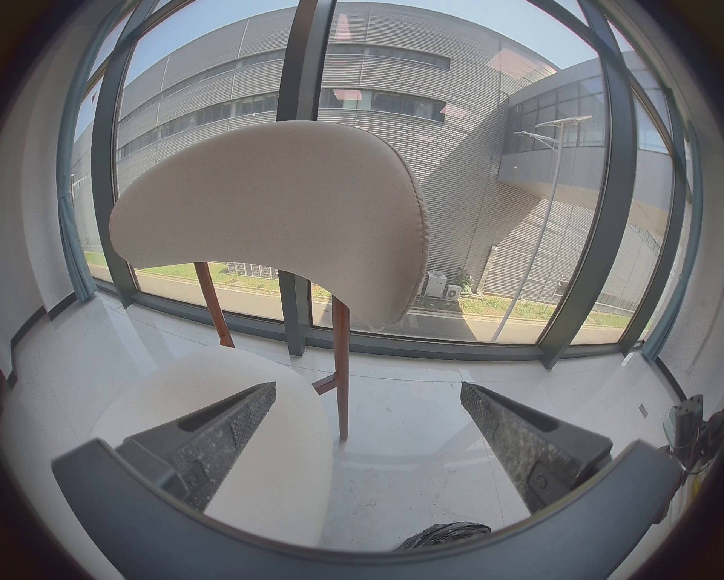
In this image, the surface at [436, 263] is behind the surface at [397, 111] by roughly 257 millimetres.
The distance from the camera to the surface at [405, 349] is 931 millimetres.
The surface at [229, 315] is at a depth of 985 millimetres.
